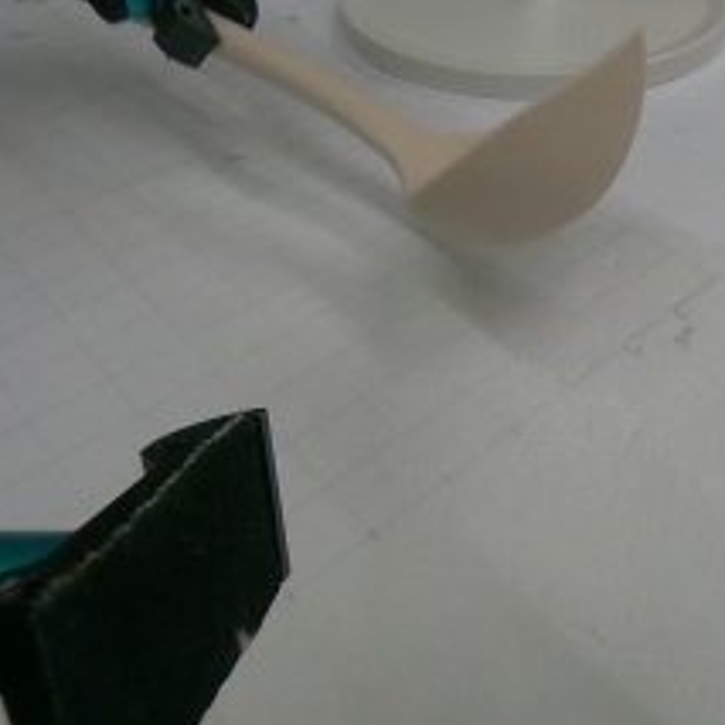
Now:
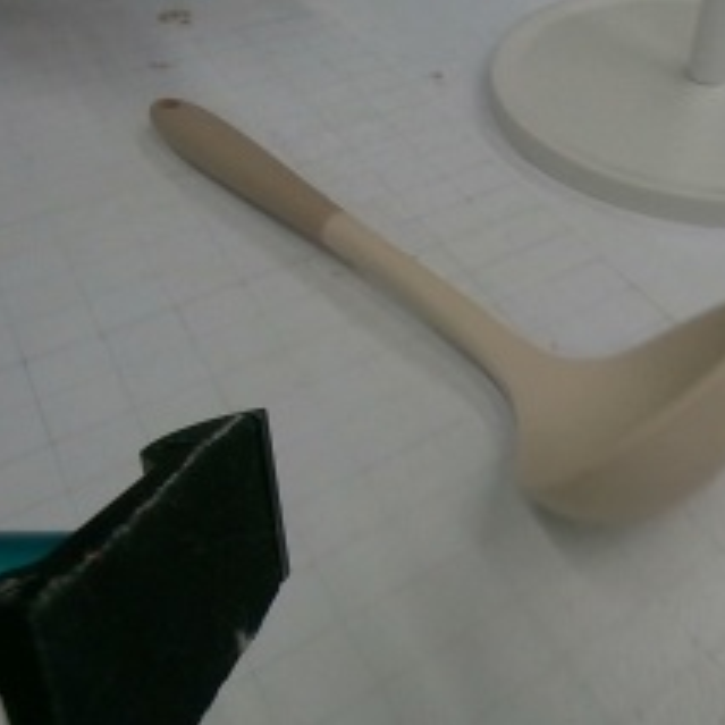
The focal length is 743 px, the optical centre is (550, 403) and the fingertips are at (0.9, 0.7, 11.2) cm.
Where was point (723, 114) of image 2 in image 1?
[558, 3]
